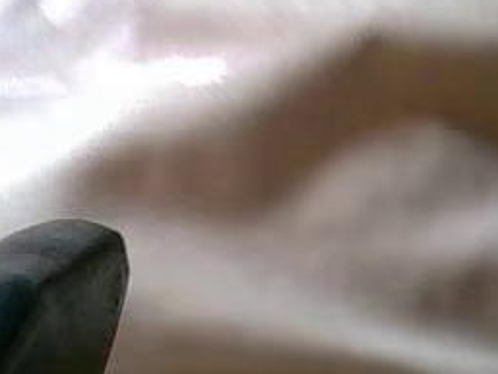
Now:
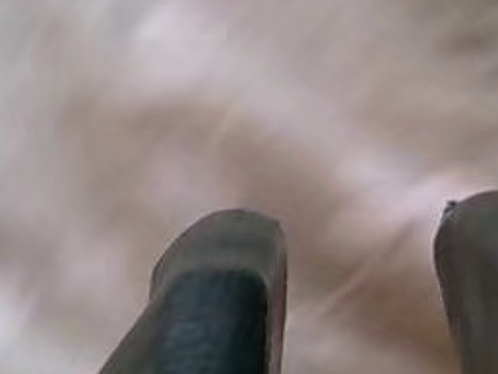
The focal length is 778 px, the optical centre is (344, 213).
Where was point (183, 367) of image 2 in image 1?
on the gripper
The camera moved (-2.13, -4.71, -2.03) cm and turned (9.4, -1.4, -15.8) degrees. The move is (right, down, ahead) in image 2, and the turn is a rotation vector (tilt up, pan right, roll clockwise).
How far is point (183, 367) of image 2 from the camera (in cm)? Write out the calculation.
Match in image 1: it moves with the camera, so can't triangulate
Depth by eye ≈ 6.2 cm
